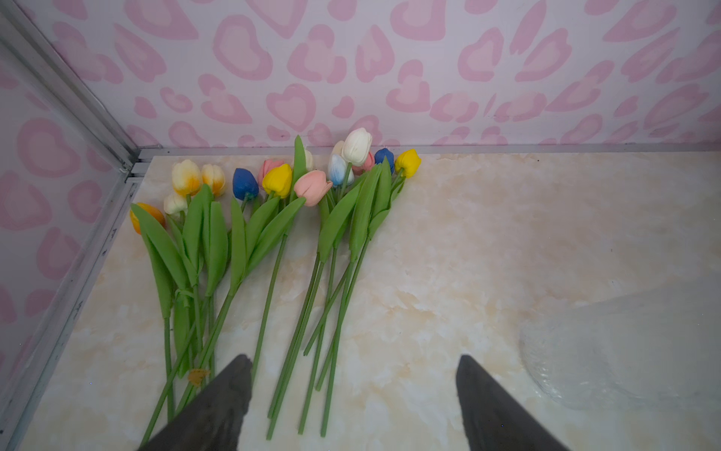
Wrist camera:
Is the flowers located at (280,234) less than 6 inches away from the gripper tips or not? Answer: No
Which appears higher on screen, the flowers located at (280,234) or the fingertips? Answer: The flowers located at (280,234)
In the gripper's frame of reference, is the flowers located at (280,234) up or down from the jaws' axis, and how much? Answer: Down by 2.3 inches
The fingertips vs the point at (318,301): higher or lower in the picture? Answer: Lower
